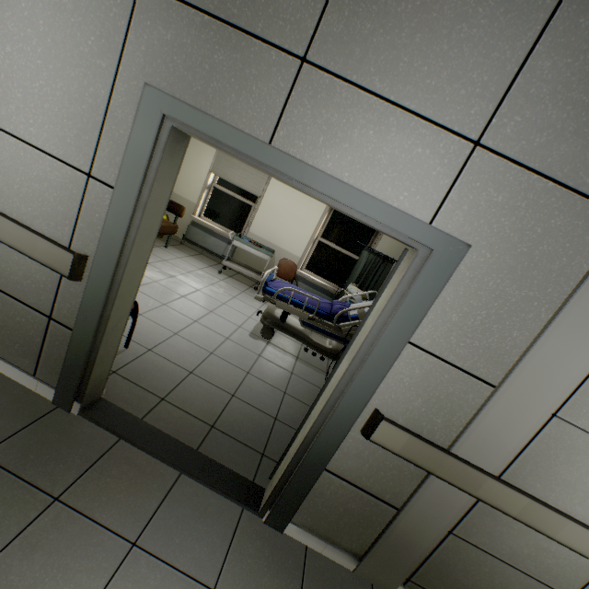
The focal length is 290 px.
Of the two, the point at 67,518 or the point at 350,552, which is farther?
the point at 350,552

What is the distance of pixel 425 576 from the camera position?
195cm

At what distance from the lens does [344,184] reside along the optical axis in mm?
1485

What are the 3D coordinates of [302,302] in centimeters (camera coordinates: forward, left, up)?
(427, -11, -11)

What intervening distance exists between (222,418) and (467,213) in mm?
2506

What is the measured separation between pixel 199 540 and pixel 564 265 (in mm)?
2509

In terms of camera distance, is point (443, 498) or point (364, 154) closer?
point (364, 154)

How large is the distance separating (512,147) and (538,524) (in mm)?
2063

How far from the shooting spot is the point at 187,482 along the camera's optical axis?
2.04 metres

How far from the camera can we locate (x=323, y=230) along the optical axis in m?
6.61

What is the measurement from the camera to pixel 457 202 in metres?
1.45

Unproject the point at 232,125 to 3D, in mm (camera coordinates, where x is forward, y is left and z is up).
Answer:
(1543, 325, 885)

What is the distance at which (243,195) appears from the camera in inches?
266

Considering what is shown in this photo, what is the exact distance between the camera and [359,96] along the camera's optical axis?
1421mm

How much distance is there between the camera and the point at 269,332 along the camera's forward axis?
4.47 meters

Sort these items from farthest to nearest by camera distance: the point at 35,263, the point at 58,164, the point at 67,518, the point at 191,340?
1. the point at 191,340
2. the point at 35,263
3. the point at 58,164
4. the point at 67,518

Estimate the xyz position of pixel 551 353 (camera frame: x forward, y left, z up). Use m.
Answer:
(1.50, -1.31, -0.30)

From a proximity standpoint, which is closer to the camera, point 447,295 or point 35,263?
point 447,295

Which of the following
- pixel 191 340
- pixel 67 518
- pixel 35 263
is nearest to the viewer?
pixel 67 518

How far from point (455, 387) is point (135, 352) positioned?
2.83 metres

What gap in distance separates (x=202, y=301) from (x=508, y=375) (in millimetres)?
4116

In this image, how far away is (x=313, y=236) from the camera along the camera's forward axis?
21.3ft

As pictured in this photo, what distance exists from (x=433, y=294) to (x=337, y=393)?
78 centimetres
